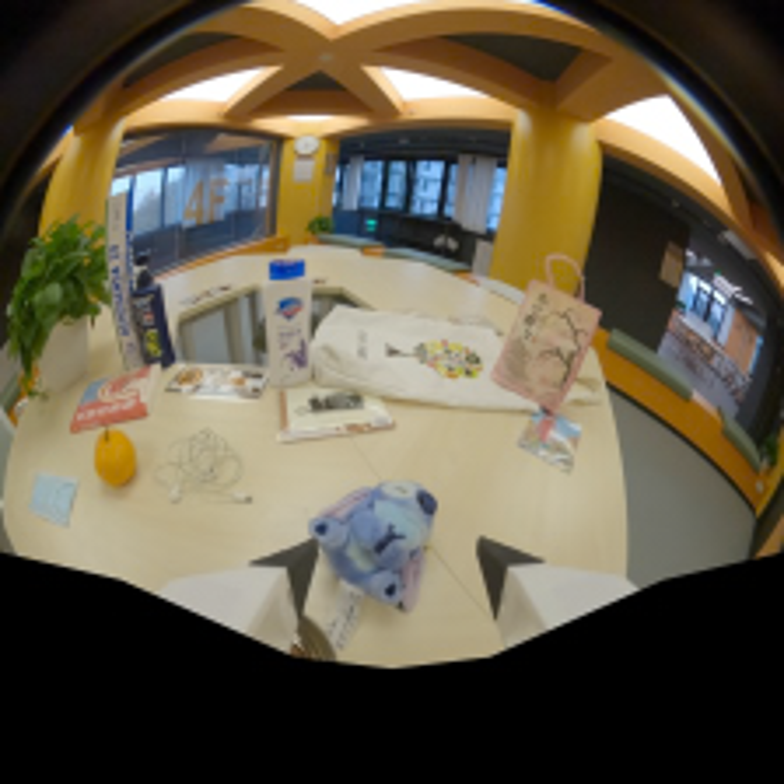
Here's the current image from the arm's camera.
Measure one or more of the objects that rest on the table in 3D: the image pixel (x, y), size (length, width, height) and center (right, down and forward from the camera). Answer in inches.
1. blue plush toy: [376, 537]; [4.1, 3.9, 3.1]; [-0.3, 5.3, 9.9] in

